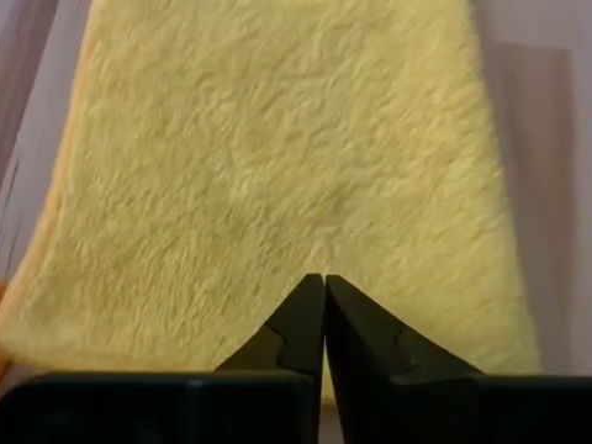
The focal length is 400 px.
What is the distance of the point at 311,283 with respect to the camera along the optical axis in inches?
3.82

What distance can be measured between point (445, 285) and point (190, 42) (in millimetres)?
134

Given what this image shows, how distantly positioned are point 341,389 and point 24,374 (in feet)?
0.332

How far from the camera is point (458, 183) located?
0.492 ft

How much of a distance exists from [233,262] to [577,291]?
0.121 metres

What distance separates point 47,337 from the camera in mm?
120

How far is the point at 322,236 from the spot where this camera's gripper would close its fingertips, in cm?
3.4

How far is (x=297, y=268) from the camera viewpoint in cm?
13.6

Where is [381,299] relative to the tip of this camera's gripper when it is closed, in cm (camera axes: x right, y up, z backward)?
(1.9, -0.6, -2.5)

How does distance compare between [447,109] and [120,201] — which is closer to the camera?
[120,201]

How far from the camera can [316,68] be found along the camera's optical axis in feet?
0.530

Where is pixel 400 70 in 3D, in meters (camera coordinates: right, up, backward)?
(0.043, 0.062, -0.164)

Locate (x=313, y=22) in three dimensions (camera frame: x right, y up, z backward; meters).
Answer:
(0.007, 0.084, -0.169)

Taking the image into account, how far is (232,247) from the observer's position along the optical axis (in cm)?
13.6

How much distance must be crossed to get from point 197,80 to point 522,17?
5.71 inches

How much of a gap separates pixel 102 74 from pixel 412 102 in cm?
12.0

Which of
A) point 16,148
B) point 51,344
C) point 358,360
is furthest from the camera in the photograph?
point 16,148

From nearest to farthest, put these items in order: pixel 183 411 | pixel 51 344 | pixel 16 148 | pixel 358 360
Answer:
pixel 183 411 → pixel 358 360 → pixel 51 344 → pixel 16 148

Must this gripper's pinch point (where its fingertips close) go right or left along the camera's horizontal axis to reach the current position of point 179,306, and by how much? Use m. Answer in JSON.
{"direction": "left", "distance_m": 0.047}

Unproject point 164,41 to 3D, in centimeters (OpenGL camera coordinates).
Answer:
(-5.2, 7.2, -15.8)

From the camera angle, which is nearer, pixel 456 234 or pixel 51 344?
pixel 51 344

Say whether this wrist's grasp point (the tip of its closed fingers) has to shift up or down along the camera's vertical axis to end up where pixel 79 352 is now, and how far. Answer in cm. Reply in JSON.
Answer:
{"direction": "down", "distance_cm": 1.9}

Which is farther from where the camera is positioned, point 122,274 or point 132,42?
point 132,42

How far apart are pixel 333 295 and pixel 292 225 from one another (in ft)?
0.182

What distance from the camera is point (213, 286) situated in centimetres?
13.1

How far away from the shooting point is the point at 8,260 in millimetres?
130

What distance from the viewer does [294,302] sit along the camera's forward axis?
0.084 m
